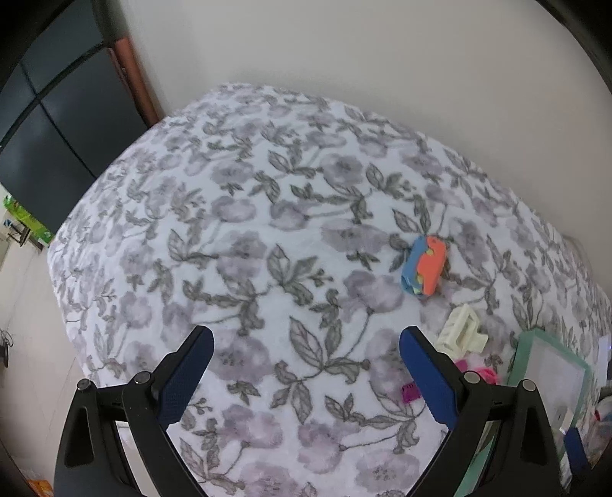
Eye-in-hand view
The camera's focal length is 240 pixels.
> Camera-to-surface at (118, 382) range?
20.7 cm
> what depth is the surface at (267, 77) at
48.3 cm
> Compared to the surface at (384, 268), how much farther from the lens is the surface at (251, 151)?
9.9 cm
> What distance separates the surface at (416, 151) from the camera?
33.7 cm
> Give the depth of the surface at (168, 331) relative to the camera.
23.8 cm
> Kindly provide the distance between the surface at (251, 151) and the surface at (384, 268).
28.3 cm
